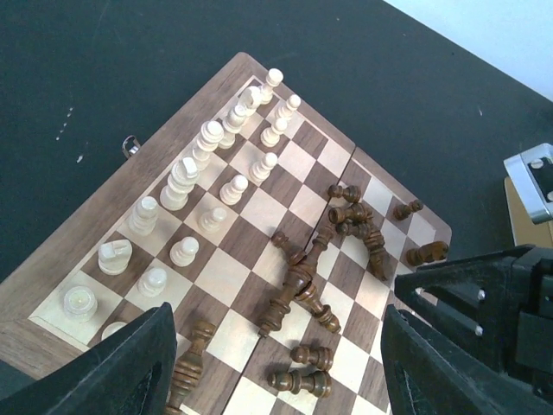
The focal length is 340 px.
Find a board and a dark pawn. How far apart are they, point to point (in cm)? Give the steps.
Board: at (237, 270), depth ≈ 24.0 cm
Dark pawn: at (317, 384), depth ≈ 22.2 cm
Offset across the image ≈ 9.1 cm
Depth offset = 24.0 − 22.2 = 1.8 cm
Total distance = √(offset across the image² + depth offset²) = √(9.1² + 1.8²) = 9.3 cm
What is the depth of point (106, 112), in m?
0.261
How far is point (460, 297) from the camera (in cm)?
22.9
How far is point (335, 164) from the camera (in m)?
0.318
